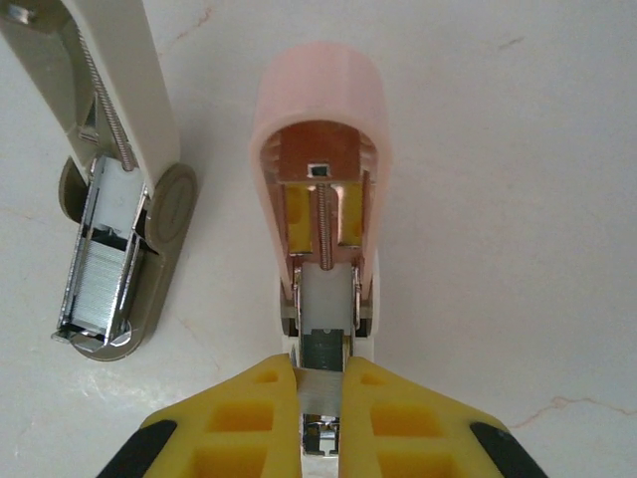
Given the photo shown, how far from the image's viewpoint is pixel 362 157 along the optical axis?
65 mm

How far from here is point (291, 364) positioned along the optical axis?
0.09m

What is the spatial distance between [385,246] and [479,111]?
0.05 metres

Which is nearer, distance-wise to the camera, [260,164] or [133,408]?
[260,164]

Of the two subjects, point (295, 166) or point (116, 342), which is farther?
point (116, 342)

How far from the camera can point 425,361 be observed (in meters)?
0.12

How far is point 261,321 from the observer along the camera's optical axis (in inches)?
4.91

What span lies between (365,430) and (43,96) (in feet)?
0.30

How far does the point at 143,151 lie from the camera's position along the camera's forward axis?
8.8 centimetres

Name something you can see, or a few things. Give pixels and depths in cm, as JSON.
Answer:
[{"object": "narrow grey staple strip", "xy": [319, 392], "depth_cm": 8.9}, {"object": "pink stapler", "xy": [318, 130], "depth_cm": 6.3}]

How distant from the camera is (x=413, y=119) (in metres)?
0.12

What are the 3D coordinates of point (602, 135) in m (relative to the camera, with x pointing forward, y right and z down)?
(0.117, 0.087, -0.031)

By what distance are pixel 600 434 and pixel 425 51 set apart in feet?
0.43

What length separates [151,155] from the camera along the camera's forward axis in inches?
3.62

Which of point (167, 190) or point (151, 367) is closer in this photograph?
point (167, 190)

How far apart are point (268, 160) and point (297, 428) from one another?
1.72 inches

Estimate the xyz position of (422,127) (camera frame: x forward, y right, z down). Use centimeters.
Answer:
(12.0, 3.3, -3.4)

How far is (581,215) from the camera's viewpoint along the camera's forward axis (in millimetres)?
119
